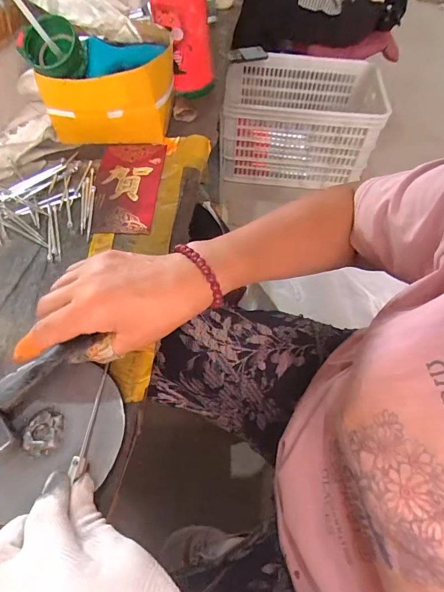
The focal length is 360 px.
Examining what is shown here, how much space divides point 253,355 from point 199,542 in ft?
1.406

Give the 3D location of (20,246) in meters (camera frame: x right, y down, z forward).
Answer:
(-0.232, -0.056, 0.413)

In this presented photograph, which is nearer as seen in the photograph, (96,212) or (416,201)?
(416,201)

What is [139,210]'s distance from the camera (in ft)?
1.434

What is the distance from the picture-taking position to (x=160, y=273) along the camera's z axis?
28.9 centimetres

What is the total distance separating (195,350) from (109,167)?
0.273 m

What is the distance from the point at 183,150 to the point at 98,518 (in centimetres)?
43.6

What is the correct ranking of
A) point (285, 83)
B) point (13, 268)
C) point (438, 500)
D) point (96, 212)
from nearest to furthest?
1. point (438, 500)
2. point (13, 268)
3. point (96, 212)
4. point (285, 83)

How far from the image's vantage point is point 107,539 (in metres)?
0.234

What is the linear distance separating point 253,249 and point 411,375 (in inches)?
6.52

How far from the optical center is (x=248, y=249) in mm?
333

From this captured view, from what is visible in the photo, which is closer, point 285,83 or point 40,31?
point 40,31

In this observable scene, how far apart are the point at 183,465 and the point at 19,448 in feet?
1.957

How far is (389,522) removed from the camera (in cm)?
25.2

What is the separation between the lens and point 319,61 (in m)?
1.313

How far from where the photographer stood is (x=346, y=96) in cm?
136.7

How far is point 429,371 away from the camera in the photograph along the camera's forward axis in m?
0.259

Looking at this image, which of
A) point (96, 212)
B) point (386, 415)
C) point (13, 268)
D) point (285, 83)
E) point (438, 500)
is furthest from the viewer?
point (285, 83)

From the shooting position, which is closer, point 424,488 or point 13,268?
point 424,488

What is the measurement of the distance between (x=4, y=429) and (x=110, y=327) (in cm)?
11.5

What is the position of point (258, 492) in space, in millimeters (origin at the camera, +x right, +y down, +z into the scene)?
(83, 447, 818)

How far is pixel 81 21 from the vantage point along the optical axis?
0.492 m

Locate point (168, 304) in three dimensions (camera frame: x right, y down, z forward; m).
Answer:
(-0.043, 0.006, 0.286)
